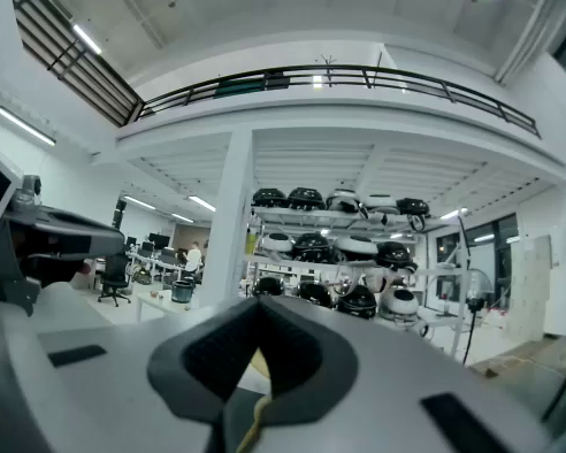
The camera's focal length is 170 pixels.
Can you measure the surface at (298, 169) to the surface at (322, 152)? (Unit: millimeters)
My estimate is 559 millimeters.
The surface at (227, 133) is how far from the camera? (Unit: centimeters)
Somewhere near 158 centimeters.
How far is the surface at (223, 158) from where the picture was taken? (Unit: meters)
Estimated at 2.41 meters.
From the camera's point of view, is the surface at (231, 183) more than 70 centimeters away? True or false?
True.
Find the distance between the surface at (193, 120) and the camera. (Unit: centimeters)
168 centimeters or so.
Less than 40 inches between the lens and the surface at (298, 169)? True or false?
False.
